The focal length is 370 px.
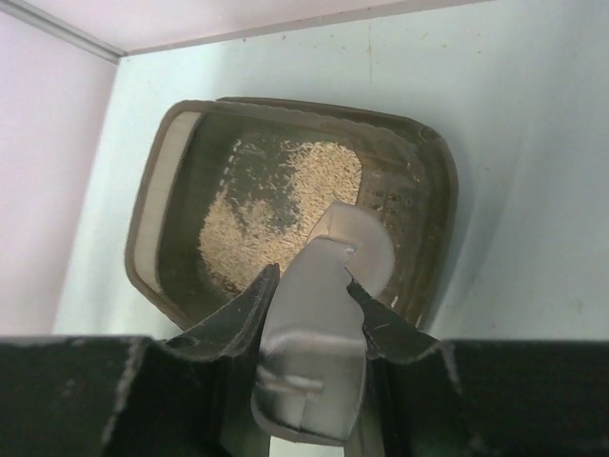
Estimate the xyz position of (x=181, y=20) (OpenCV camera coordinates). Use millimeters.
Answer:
(-195, -321, 563)

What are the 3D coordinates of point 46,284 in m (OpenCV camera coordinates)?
(-0.614, 0.125, 0.860)

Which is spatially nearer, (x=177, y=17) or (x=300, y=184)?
(x=300, y=184)

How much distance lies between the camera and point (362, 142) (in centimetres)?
26.6

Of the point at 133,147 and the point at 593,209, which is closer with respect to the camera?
the point at 593,209

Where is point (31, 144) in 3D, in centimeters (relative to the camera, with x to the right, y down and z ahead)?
(-58.6, -18.3, 77.9)

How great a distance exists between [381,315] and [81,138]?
950 mm

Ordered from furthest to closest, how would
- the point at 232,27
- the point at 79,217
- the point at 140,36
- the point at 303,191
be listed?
the point at 79,217, the point at 140,36, the point at 232,27, the point at 303,191

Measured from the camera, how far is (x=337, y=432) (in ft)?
0.276

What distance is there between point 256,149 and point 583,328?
38.0 cm

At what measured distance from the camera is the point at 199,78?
0.598m

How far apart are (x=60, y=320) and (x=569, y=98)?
39.33 inches

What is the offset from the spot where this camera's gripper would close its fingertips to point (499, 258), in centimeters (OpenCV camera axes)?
(14.6, 0.4, 13.3)

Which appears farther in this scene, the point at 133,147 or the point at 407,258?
the point at 133,147

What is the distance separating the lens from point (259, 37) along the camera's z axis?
51.5 centimetres

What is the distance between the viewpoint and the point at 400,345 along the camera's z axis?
73mm

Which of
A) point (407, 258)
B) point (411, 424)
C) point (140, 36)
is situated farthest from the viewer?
point (140, 36)

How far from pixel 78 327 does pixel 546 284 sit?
2.757 ft

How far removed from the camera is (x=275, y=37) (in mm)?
494

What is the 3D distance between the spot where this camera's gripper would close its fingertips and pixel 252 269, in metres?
0.307

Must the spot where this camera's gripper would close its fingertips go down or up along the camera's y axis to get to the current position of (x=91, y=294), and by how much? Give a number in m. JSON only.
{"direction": "down", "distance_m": 0.113}

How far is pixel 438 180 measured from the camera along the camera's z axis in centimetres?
24.4

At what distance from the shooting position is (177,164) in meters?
0.452

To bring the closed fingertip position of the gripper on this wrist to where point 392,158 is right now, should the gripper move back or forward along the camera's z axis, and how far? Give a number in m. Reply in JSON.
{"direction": "forward", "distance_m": 0.106}

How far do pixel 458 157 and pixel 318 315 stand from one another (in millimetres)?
263

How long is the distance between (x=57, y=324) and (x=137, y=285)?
2.018 feet

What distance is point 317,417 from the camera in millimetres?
84
